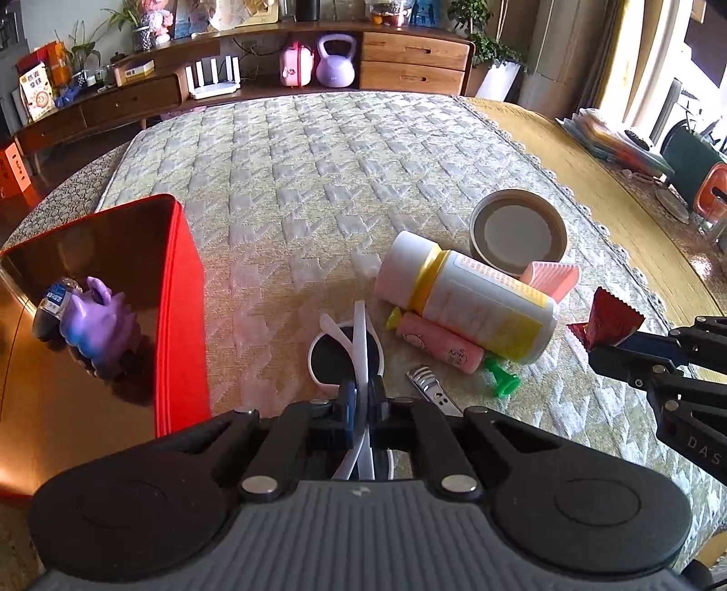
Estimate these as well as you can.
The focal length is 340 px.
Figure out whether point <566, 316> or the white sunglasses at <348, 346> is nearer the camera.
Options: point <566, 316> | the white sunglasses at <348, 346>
the white sunglasses at <348, 346>
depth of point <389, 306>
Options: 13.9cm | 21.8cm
21.8cm
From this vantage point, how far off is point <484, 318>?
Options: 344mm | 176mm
176mm
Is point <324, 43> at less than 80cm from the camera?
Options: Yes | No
No
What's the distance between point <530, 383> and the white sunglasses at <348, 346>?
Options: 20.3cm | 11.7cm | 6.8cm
11.7cm
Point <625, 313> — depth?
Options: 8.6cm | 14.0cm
14.0cm
